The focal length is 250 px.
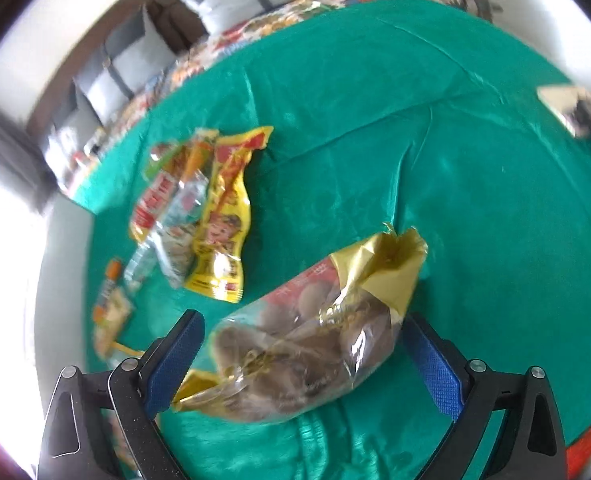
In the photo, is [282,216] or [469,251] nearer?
[469,251]

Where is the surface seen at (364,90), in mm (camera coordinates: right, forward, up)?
(65, 196, 142)

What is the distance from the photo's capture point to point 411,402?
0.102m

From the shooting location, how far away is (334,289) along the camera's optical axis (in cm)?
10.5

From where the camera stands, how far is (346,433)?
4.23 inches

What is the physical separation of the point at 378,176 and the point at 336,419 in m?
0.158

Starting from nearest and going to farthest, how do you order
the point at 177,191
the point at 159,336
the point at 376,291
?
the point at 376,291 → the point at 159,336 → the point at 177,191

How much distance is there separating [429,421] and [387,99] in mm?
244

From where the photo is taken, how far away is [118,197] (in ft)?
1.040

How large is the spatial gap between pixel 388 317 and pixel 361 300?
0.014 meters

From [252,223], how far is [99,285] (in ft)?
0.864

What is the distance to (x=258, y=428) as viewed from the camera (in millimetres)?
126

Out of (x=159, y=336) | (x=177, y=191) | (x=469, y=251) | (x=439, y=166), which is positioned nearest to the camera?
(x=469, y=251)

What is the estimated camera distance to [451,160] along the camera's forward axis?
14.2cm

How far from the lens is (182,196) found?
0.658 ft

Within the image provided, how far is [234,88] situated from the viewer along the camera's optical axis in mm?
294

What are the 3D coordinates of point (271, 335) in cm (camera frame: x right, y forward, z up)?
(-1.1, 10.3, -4.2)

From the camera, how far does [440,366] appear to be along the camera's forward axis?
6.7 cm

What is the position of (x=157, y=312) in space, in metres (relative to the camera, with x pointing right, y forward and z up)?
(-0.126, 0.194, -0.066)

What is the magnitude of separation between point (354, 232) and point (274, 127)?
136mm

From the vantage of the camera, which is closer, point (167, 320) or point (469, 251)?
point (469, 251)

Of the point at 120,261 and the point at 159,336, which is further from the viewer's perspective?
the point at 120,261
